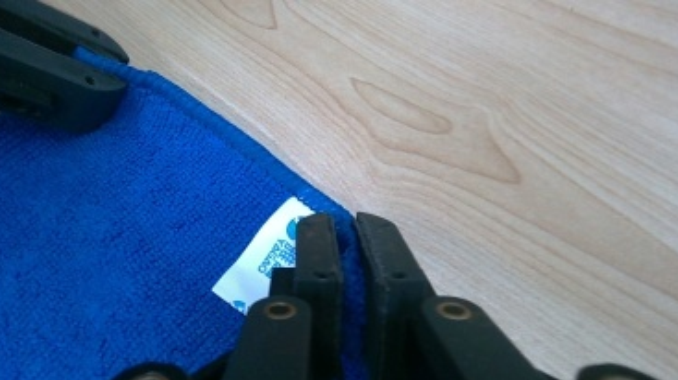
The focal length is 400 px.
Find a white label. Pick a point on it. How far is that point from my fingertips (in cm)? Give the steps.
Where the fingertips would meet: pixel (339, 244), depth ~ 11.2 cm
White label: pixel (241, 286), depth ~ 9.4 cm
Ahead = object depth - fingertip depth = 9.4 - 11.2 = -1.8 cm
Right of the fingertips ~ -2.4 cm
Down from the fingertips ~ 0.9 cm
Distance = sqrt(ahead**2 + right**2 + down**2) = sqrt((-1.8)**2 + (-2.4)**2 + 0.9**2) = 3.1 cm
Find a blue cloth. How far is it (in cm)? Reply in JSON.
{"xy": [87, 229], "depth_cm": 10.3}
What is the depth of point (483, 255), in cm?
11.1
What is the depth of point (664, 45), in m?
0.127
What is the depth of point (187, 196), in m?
0.105
